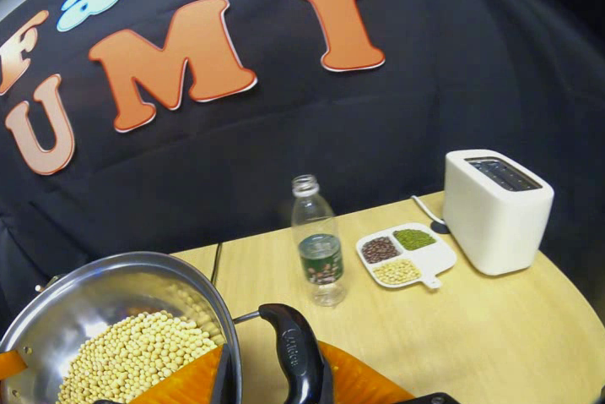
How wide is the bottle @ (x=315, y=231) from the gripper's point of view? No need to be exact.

6 centimetres.

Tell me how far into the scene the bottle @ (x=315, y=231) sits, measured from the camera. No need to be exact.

35 centimetres.

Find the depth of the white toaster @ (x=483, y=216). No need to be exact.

31 centimetres.

